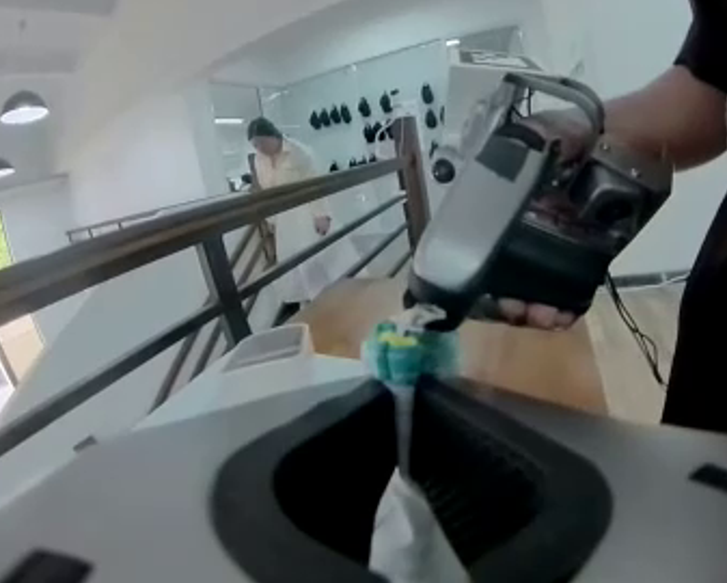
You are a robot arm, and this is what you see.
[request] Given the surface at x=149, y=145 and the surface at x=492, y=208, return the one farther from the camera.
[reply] The surface at x=149, y=145
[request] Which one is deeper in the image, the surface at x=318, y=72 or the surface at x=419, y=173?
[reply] The surface at x=318, y=72
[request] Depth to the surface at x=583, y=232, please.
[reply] 0.15 metres
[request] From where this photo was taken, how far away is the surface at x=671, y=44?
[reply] 1.02 metres
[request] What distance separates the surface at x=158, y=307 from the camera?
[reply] 2.08 metres
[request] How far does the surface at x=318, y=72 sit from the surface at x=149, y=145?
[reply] 2.42 metres
